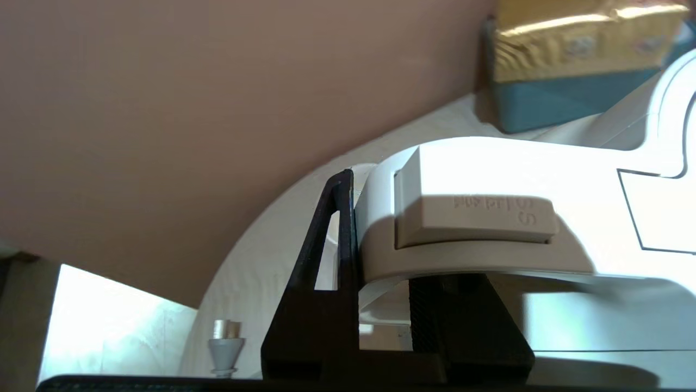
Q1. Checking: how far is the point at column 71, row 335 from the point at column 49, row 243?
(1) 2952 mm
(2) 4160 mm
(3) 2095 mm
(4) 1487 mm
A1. (4) 1487 mm

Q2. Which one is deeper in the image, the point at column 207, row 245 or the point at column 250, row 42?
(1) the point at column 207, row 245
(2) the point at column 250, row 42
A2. (1) the point at column 207, row 245

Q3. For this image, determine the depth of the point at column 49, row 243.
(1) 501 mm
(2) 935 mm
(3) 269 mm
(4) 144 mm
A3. (1) 501 mm

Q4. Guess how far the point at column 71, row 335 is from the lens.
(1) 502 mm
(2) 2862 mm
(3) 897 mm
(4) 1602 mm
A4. (4) 1602 mm

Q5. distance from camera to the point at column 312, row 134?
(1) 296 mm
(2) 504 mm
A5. (2) 504 mm

